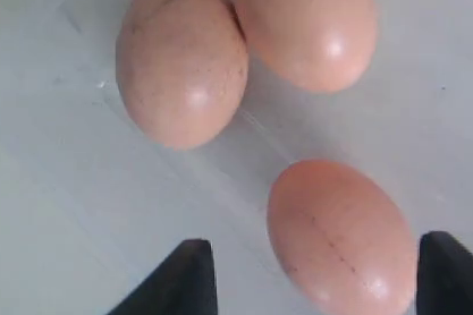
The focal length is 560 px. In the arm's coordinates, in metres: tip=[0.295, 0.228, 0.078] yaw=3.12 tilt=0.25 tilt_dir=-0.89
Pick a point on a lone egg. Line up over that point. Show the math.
Lone egg: pixel (341, 240)
Going straight down, the gripper lands at: (337, 205)
Gap right in the picture ≈ 0.002 m
Gap up in the picture ≈ -0.009 m
Picture right, in the arm's axes = (cos(yaw), sin(yaw)) = (cos(3.12), sin(3.12)) = (-1.000, 0.022)
Picture up, in the arm's axes = (-sin(yaw), cos(yaw)) = (-0.022, -1.000)
Move = gap right · picture right + gap up · picture up = 0.002 · (-1.000, 0.022) + (-0.009) · (-0.022, -1.000) = (-0.002, 0.009) m
New position = tip + move = (0.295, 0.228) + (-0.002, 0.009) = (0.293, 0.237) m
Distance to move = √((-0.002)² + 0.009²) = 0.009 m
Lined up before the move (within 0.02 m)? 0.009 < 0.02, so yes
